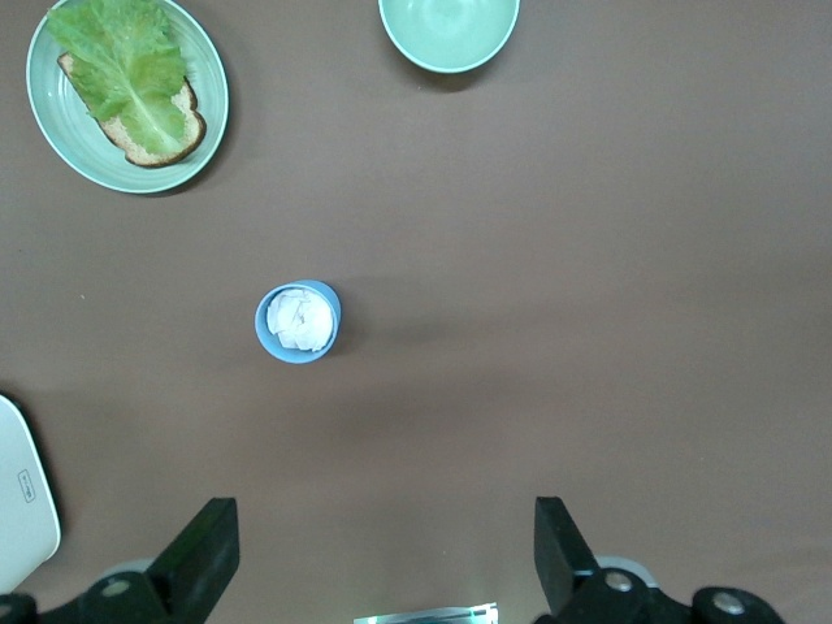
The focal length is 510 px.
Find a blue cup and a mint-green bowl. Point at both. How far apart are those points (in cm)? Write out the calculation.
Blue cup: pixel (295, 356), depth ≈ 49.9 cm
Mint-green bowl: pixel (446, 35), depth ≈ 51.5 cm
Gap across the image ≈ 36.2 cm
Depth gap = 51.5 − 49.9 = 1.6 cm
Straight-line distance = √(gap across the image² + depth gap²) = √(36.2² + 1.6²) = 36.2 cm
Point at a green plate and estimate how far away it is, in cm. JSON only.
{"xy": [73, 133], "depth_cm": 52.5}
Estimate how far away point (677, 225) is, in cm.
57.9
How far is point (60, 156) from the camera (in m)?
0.541
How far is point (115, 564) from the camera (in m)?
0.647
